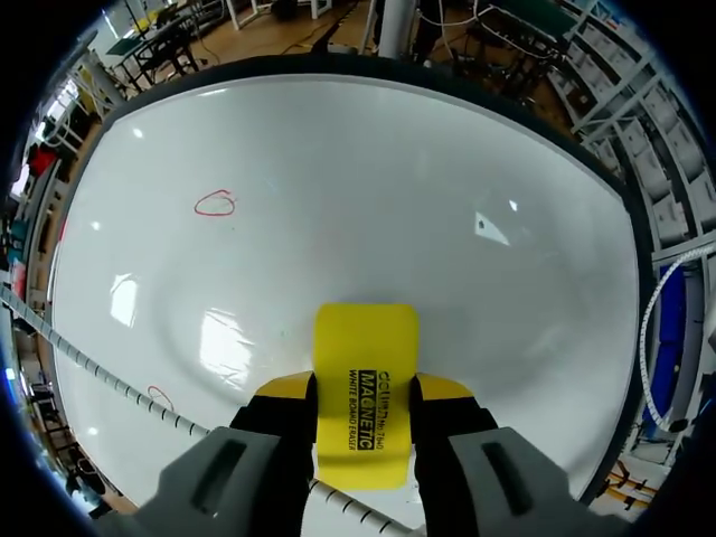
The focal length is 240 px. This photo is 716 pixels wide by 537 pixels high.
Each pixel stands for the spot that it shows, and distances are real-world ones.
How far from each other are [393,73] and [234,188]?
187 millimetres

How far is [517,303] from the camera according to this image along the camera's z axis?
139mm

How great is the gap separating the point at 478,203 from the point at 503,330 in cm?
9.1

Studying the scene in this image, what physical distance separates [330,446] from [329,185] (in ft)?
0.487

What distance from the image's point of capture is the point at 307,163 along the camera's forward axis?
0.147 metres

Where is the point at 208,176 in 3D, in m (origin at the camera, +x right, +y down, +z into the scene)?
(-0.120, -0.076, 0.143)

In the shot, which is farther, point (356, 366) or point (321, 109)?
point (321, 109)

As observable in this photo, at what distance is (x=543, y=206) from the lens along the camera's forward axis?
154 millimetres

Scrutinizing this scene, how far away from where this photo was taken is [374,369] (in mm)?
92

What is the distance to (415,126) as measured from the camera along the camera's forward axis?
158 mm

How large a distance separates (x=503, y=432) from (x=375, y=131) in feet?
0.622

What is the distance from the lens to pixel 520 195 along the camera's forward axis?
0.505 ft

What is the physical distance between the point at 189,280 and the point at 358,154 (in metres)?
0.146

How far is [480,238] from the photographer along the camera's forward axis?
5.71 inches

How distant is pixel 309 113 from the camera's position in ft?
0.510

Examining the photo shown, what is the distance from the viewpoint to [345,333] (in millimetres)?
96

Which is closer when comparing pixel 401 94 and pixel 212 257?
pixel 212 257

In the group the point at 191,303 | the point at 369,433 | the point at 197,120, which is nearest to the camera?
the point at 369,433

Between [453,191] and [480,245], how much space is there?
0.137ft

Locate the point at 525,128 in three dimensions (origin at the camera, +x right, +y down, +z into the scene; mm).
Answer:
(172, -155, 171)

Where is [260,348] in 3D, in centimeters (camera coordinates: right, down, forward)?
(-6.2, 4.4, 12.6)

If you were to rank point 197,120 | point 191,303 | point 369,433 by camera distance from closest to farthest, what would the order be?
point 369,433
point 191,303
point 197,120

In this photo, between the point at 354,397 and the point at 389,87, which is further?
the point at 389,87
